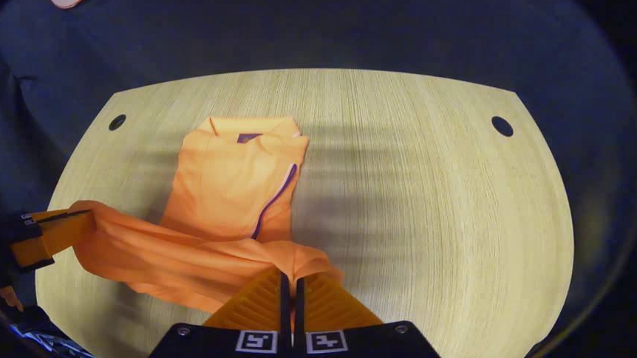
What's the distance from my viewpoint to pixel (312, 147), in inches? 14.3 in
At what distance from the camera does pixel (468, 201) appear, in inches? 12.0 in
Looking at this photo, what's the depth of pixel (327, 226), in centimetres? 29.7 cm
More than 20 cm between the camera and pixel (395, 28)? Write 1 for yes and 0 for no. 1
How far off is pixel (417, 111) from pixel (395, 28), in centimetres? 18.0 cm
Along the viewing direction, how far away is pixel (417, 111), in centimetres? 40.5 cm
